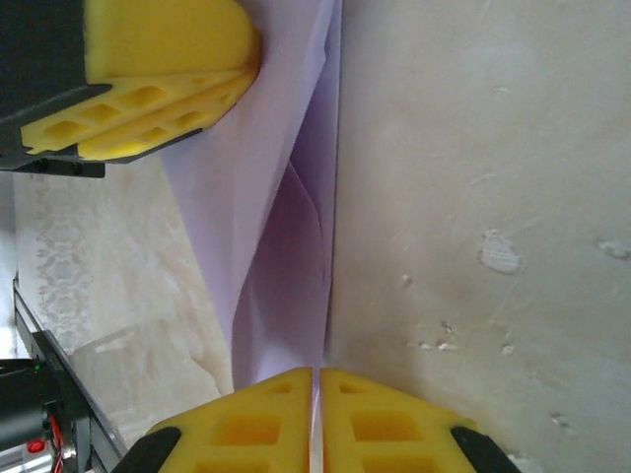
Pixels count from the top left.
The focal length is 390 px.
### How big is the gap between the gripper tips and the paper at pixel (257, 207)? A rough figure will do. Answer in a sentence.
The paper sits 2 inches from the gripper's fingertips.

